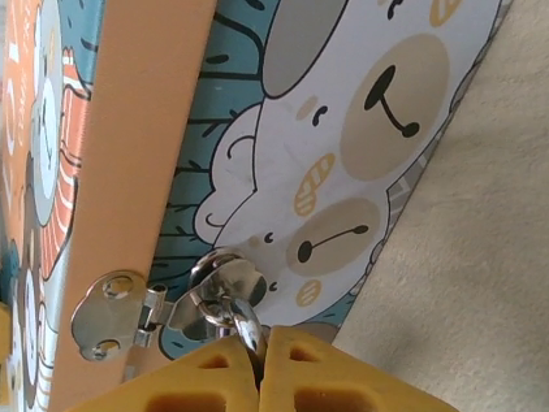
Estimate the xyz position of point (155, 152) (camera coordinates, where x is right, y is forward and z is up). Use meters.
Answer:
(-0.016, 0.069, 0.007)

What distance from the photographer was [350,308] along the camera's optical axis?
0.438ft

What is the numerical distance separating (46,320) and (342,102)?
64mm

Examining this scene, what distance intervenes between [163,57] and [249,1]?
14 mm

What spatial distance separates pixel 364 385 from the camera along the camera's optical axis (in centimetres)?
7.4

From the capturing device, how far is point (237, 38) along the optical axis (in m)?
0.068

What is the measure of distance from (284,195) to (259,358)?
1.10 inches

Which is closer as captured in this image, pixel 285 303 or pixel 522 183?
pixel 522 183

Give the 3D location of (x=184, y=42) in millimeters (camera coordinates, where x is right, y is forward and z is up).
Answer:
(-11, 62, 20)

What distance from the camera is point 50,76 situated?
82 millimetres

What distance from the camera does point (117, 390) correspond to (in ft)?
0.238

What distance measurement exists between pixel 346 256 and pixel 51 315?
0.062 m

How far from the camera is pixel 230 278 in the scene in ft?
0.311

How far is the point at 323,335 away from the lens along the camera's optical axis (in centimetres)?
13.6

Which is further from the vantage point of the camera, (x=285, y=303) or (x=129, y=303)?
(x=285, y=303)

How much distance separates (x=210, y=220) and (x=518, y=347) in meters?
0.060

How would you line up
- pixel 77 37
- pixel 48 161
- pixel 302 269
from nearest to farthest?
1. pixel 77 37
2. pixel 48 161
3. pixel 302 269

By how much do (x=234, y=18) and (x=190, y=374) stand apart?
5.1 cm

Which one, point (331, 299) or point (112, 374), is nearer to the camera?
point (112, 374)

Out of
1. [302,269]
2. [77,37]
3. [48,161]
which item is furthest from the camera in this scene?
[302,269]

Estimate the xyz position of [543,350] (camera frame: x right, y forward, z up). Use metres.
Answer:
(0.046, 0.090, -0.025)

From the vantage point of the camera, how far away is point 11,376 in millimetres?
169

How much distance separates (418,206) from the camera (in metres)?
0.112
